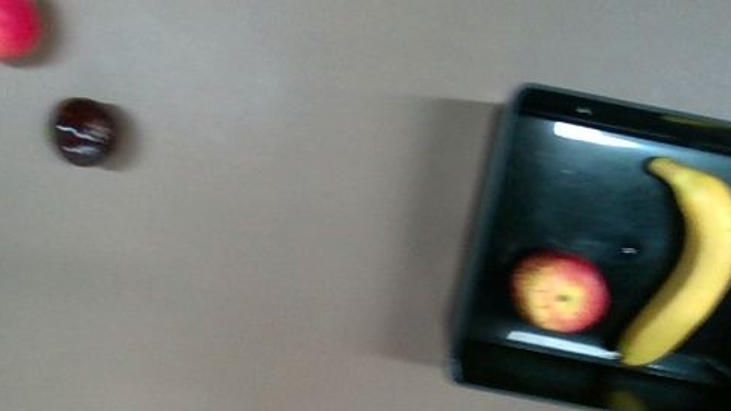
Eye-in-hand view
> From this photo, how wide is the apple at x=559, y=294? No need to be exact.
roughly 81 mm
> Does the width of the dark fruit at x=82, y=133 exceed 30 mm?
yes
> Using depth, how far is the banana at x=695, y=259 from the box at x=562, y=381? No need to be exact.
roughly 156 mm
